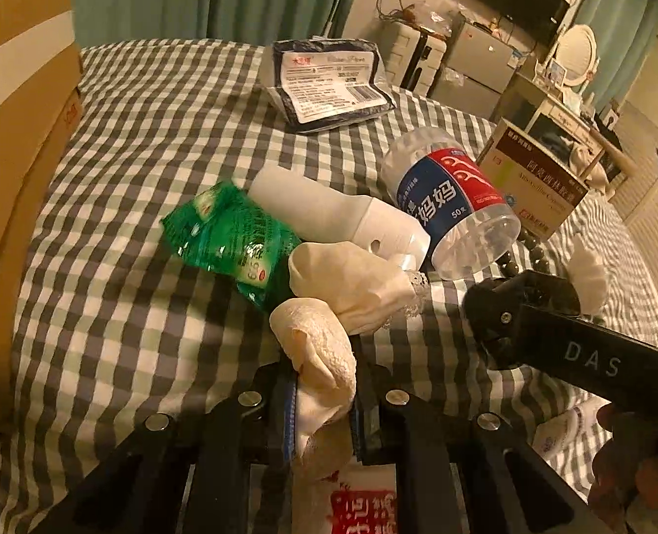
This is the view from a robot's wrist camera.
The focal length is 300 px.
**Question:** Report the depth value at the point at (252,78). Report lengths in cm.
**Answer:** Close to 24.7 centimetres.

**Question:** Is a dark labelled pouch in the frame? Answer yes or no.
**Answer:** Yes

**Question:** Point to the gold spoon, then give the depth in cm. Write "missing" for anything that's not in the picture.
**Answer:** missing

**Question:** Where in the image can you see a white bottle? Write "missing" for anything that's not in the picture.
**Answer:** (332,213)

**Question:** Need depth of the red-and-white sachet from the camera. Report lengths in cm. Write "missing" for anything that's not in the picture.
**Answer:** 8.3 centimetres from the camera.

